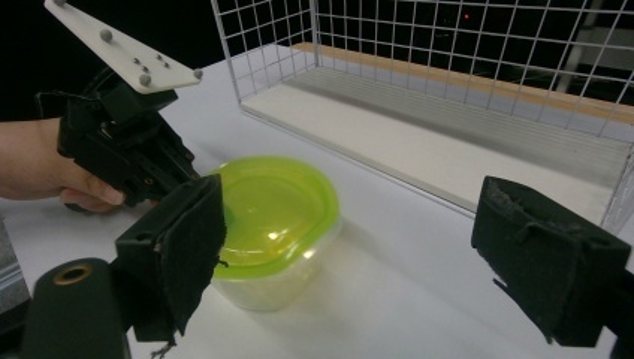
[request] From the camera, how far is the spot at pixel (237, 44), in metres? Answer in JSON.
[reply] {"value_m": 0.786}
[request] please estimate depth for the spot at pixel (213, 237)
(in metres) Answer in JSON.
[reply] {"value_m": 0.087}
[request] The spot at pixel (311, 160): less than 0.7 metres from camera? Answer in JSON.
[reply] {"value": true}
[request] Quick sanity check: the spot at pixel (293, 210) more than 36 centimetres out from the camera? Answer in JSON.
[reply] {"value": false}
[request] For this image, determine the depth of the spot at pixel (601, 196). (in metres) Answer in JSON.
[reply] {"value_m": 0.248}
